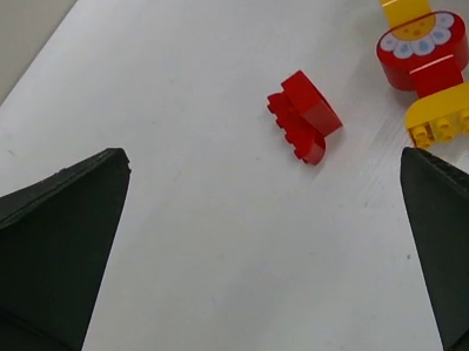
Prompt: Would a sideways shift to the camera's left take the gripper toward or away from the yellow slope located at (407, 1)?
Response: away from

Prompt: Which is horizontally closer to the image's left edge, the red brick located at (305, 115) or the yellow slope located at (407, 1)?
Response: the red brick

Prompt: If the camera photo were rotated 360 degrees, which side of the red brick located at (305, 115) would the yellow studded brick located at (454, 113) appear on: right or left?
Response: right

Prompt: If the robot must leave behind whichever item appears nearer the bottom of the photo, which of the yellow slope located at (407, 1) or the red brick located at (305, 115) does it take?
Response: the yellow slope

